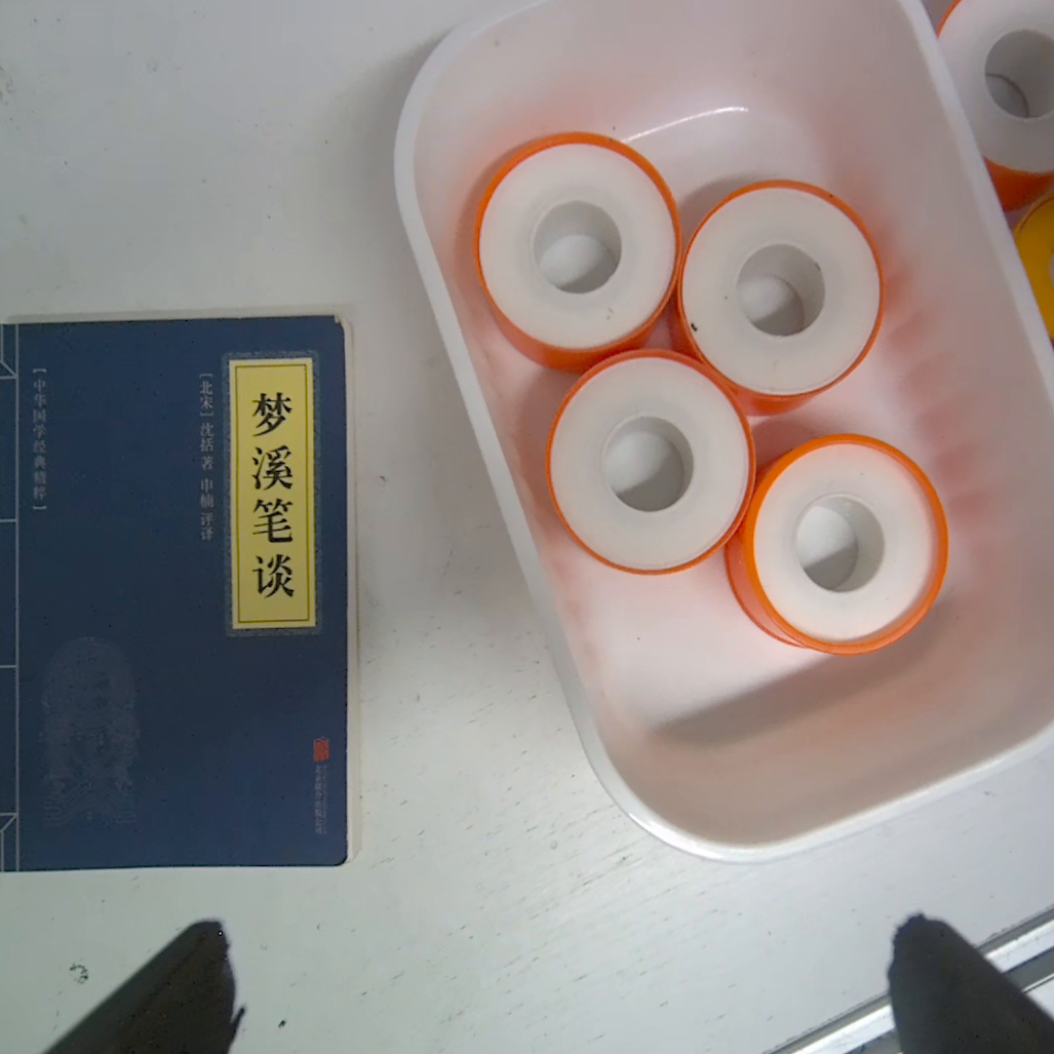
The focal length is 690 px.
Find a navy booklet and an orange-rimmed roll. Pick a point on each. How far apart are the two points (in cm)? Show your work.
Navy booklet: pixel (174, 530), depth ~ 24.8 cm
Orange-rimmed roll: pixel (578, 208), depth ~ 23.8 cm
Difference in the image plane ~ 17.8 cm
Depth difference = 24.8 - 23.8 = 1.0 cm
Straight-line distance = sqrt(difference in the image plane**2 + depth difference**2) = sqrt(17.8**2 + 1.0**2) = 17.8 cm
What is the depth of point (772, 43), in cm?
23.3
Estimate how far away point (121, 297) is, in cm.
26.0
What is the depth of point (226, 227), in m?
0.261
